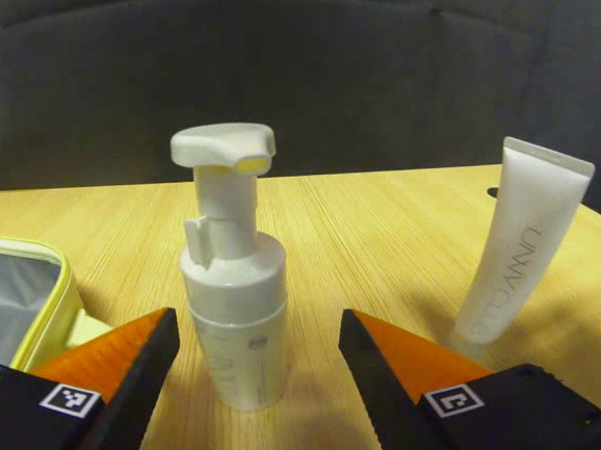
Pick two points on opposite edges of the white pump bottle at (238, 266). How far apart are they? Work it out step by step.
Actual span ≈ 4.0 cm
Edges: (182, 271), (286, 263)
Apparent span = sqrt((286 - 182)^2 + (271 - 263)^2) = 104 px
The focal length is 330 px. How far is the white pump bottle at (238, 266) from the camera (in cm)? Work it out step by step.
Depth = focal length * actual span / apparent span = 330 * 4.0 / 104 = 12.7 cm
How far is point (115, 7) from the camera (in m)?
0.380
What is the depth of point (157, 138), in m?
0.499
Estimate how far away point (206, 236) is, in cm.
11.8
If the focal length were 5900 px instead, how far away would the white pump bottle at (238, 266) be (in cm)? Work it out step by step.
Depth = focal length * actual span / apparent span = 5900 * 4.0 / 104 = 226.9 cm
